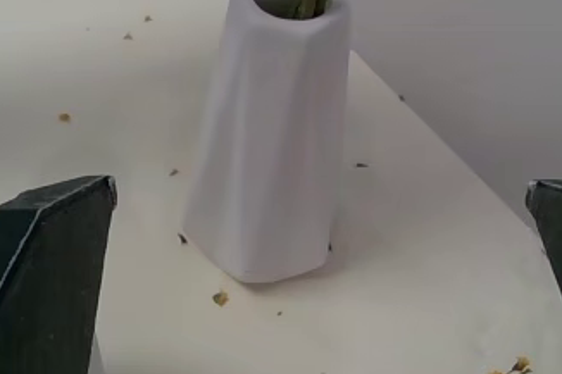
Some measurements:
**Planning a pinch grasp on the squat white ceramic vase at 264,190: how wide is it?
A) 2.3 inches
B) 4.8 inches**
A

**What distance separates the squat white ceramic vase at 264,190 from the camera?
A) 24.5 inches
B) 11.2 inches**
B

